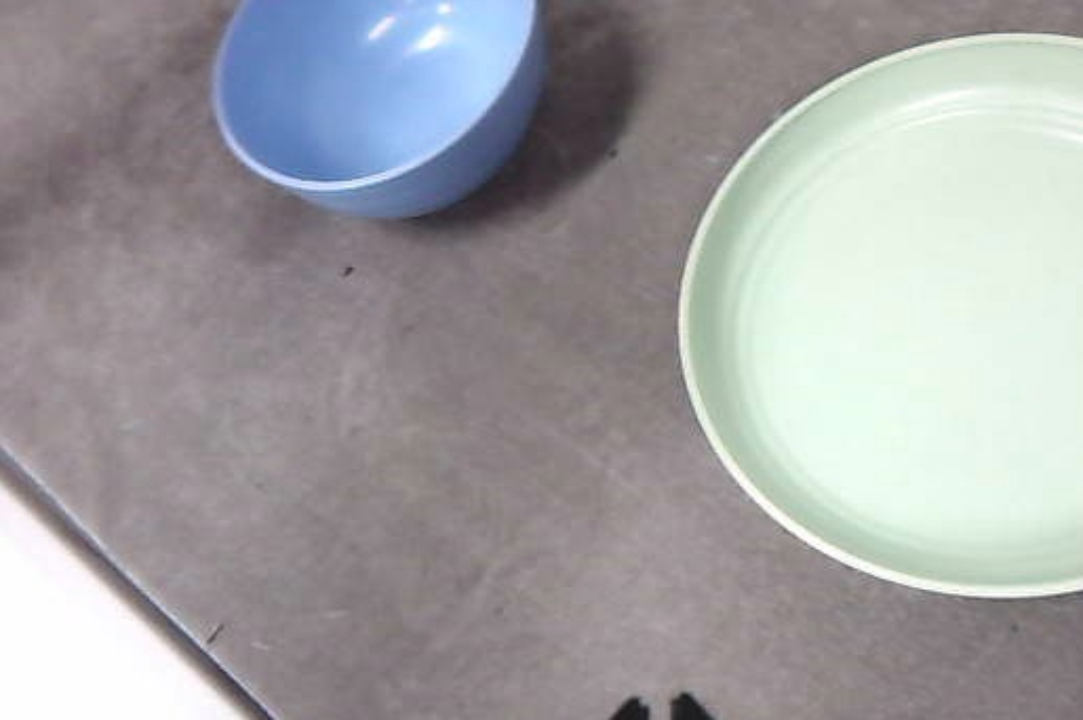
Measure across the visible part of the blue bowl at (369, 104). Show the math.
True span: about 12.4 cm
Edge pixels: (215, 107), (532, 107)
Span in pixels = 532 - 215 = 317 px
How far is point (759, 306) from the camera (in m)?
0.35
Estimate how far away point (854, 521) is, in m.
0.32
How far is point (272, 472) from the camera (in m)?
0.38
